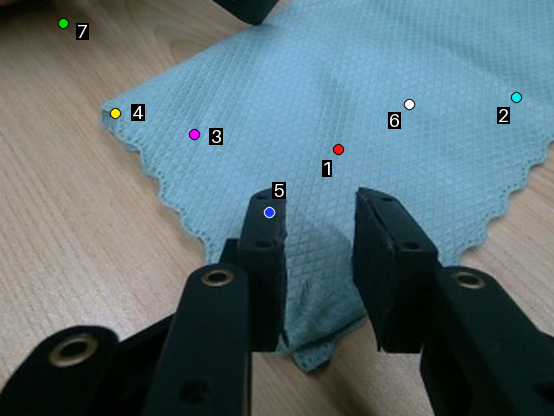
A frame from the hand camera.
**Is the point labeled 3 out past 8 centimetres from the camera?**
Yes

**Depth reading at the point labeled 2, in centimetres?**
13.9

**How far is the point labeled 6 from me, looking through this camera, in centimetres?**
14.1

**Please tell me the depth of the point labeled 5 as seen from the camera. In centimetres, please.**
8.5

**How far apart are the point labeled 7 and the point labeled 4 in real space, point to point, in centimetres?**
7.7

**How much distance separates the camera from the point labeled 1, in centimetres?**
12.9

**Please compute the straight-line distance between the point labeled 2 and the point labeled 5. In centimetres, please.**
11.5

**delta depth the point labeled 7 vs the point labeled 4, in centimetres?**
3.9

